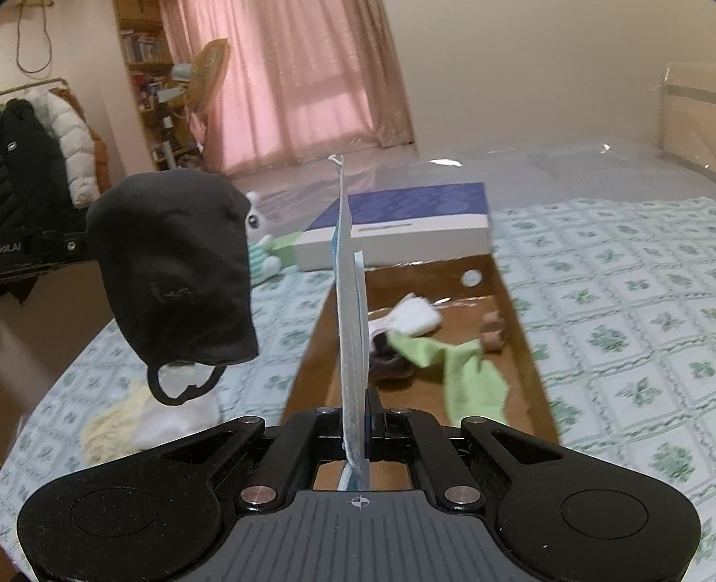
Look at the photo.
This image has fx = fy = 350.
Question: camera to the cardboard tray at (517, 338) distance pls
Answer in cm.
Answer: About 31.7 cm

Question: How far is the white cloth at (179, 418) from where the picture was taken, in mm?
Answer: About 320 mm

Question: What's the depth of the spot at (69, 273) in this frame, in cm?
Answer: About 119.2 cm

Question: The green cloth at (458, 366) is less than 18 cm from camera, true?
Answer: Nope

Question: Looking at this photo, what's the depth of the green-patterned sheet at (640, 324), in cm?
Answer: About 32.3 cm

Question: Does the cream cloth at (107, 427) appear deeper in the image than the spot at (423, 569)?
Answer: Yep

